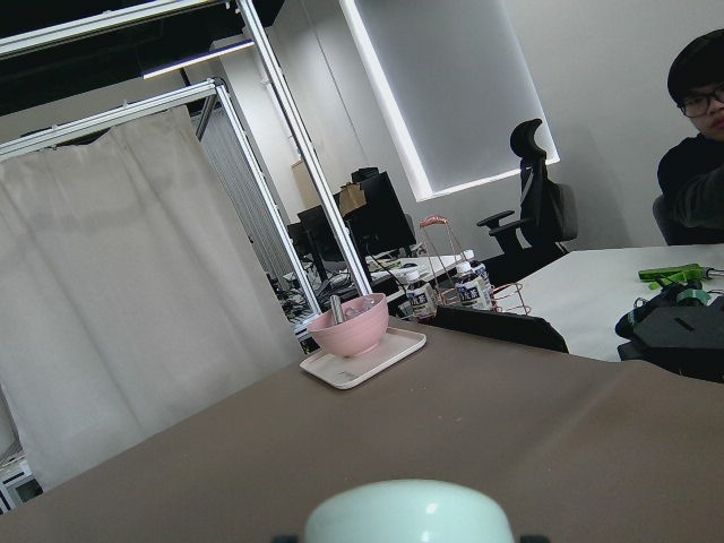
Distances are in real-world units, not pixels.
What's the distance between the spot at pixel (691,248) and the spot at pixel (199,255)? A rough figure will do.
approx. 1.5 m
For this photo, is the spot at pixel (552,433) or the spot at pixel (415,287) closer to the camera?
the spot at pixel (552,433)
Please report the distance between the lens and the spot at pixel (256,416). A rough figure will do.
approx. 1.1 m
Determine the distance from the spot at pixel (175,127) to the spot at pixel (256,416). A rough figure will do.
approx. 1.2 m
